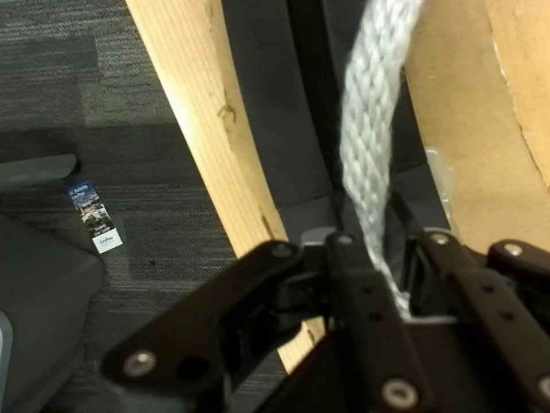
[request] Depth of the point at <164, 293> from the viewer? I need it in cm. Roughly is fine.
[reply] In camera coordinates, the point at <164, 293> has a depth of 116 cm.
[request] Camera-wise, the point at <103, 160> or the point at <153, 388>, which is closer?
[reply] Of the two, the point at <103, 160> and the point at <153, 388>, the one nearest the camera is the point at <153, 388>.
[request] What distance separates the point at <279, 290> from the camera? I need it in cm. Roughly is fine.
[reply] From where the picture was taken, the point at <279, 290> is about 12 cm away.
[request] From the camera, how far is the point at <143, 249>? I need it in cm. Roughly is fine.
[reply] Relative to the camera, the point at <143, 249> sits at a depth of 115 cm.
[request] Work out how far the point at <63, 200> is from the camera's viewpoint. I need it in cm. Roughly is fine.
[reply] The point at <63, 200> appears at a camera distance of 117 cm.
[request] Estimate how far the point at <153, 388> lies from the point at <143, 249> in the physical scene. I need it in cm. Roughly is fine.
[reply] Straight-line distance, the point at <143, 249> to the point at <153, 388>: 113 cm.
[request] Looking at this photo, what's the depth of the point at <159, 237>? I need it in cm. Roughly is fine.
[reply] The distance from the camera to the point at <159, 237> is 114 cm.
